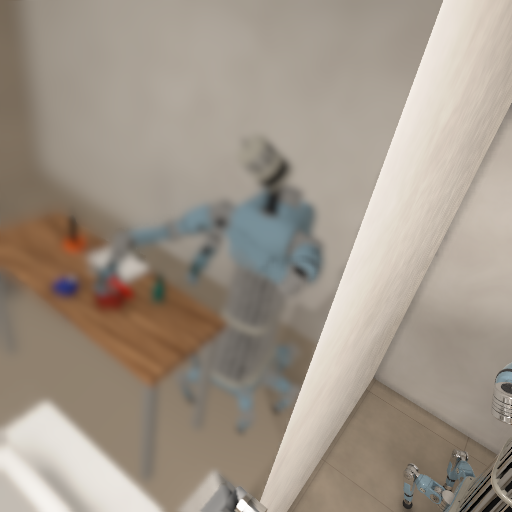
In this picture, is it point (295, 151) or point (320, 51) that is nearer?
point (320, 51)

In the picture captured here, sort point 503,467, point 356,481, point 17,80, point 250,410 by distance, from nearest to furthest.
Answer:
point 17,80 < point 250,410 < point 503,467 < point 356,481

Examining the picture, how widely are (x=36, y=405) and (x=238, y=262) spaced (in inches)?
4.32

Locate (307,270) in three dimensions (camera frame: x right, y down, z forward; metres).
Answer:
(0.039, 0.011, 0.324)

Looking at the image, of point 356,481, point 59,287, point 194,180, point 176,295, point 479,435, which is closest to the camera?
point 59,287

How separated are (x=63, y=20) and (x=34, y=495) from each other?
167mm

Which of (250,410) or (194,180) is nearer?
(194,180)

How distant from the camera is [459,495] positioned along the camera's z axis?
1932 mm

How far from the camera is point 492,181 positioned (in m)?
1.942

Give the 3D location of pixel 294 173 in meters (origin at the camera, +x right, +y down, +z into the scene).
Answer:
(0.020, -0.043, 0.225)

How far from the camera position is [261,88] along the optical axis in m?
0.165

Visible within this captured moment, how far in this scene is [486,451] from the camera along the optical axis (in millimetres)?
2479

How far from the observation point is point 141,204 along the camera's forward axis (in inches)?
5.51

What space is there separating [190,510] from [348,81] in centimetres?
35.4

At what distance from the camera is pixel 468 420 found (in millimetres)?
2496

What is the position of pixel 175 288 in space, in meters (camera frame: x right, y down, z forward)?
(-0.034, 0.014, 0.181)

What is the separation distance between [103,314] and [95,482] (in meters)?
0.103

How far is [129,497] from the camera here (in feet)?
0.801

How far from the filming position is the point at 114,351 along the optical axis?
0.166 meters

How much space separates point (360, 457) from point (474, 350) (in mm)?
837

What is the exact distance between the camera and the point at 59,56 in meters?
0.096

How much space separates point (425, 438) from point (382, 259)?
78.58 inches

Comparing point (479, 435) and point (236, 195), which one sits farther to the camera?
point (479, 435)
